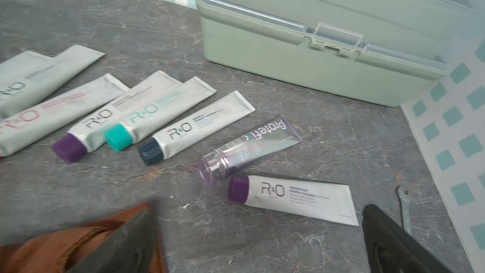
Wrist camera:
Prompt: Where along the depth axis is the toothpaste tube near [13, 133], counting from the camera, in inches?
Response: roughly 8.7 in

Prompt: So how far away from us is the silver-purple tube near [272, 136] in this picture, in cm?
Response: roughly 30.7 cm

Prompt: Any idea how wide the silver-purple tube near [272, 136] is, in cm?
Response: roughly 3.6 cm

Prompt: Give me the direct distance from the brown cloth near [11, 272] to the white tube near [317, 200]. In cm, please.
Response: roughly 29.8 cm

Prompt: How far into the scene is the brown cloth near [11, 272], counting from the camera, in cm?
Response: roughly 17.7 cm

